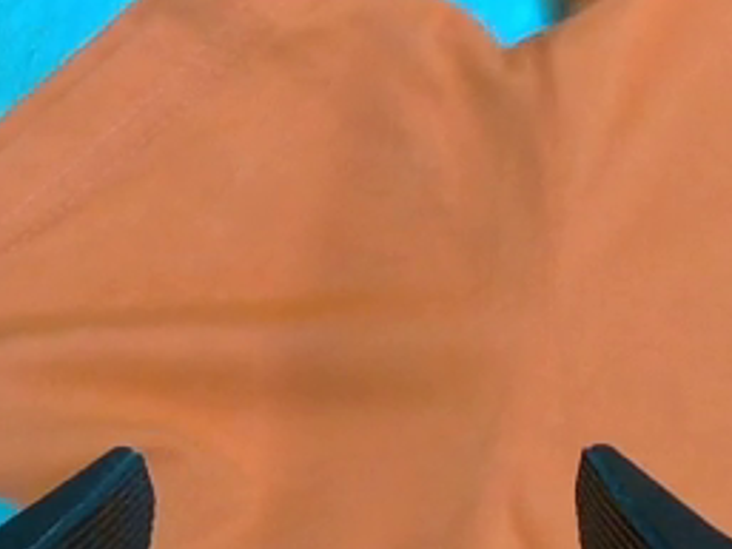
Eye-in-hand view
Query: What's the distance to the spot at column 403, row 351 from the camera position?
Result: About 0.266 m.
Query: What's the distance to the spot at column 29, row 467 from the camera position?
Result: About 0.248 m.
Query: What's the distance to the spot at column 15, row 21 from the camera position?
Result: About 0.262 m.
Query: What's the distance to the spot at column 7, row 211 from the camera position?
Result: About 0.257 m.
